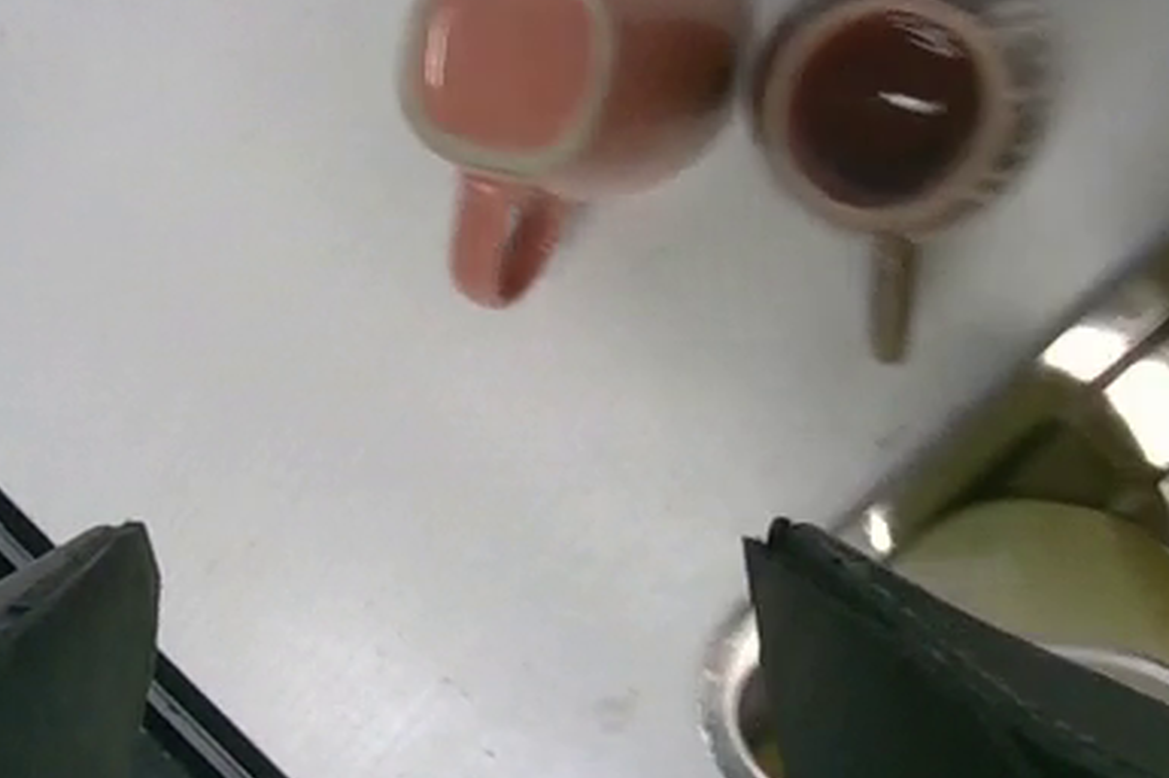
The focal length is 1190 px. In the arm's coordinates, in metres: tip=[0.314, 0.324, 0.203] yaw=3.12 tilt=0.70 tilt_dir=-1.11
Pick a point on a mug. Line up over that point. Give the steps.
Mug: at (572, 47)
Spot straight below the gripper: (718, 292)
Offset right in the image ≈ -0.014 m
Offset up in the image ≈ 0.062 m
Image right, in the arm's axes = (cos(yaw), sin(yaw)) = (cos(3.12), sin(3.12)) = (-1.000, 0.022)
Image up, in the arm's axes = (-sin(yaw), cos(yaw)) = (-0.022, -1.000)
Move = offset right × image right + offset up × image up = -0.014 × (-1.000, 0.022) + 0.062 × (-0.022, -1.000) = (0.013, -0.062) m
New position = tip + move = (0.314, 0.324) + (0.013, -0.062) = (0.327, 0.262) m
Length of the move = √(0.013² + (-0.062)²) = 0.063 m
Already lined up (within 0.02 m)? 0.063 ≥ 0.02, so no
